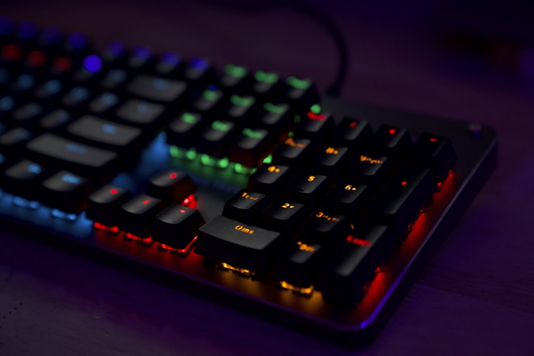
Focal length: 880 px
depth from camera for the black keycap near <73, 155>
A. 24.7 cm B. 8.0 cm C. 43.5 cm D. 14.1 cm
C.
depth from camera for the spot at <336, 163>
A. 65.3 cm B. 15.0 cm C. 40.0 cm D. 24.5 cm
C.
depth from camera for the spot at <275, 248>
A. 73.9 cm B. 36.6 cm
B.
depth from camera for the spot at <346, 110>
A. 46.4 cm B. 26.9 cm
A.
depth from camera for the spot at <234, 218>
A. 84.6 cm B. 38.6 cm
B.
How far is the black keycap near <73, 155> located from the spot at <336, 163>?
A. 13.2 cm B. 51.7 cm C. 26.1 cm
A.
